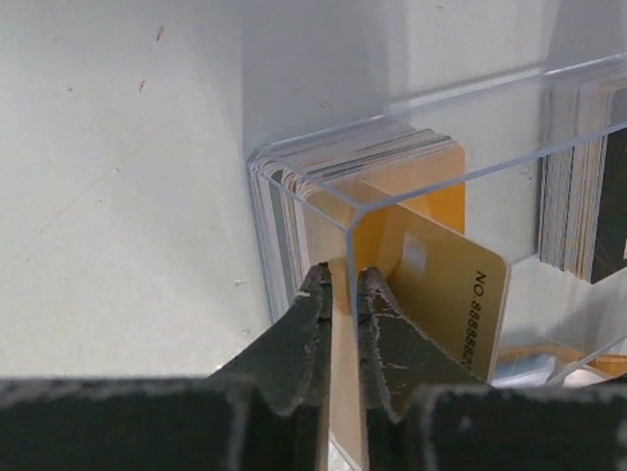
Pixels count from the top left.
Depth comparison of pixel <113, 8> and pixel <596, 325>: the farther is pixel <596, 325>.
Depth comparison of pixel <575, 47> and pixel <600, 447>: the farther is pixel <575, 47>.
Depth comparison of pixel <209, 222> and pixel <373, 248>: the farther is pixel <209, 222>.
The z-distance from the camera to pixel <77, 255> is 6.5 inches.
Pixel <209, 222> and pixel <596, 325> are 9.8 inches apart.
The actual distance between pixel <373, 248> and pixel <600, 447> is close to 4.5 inches.
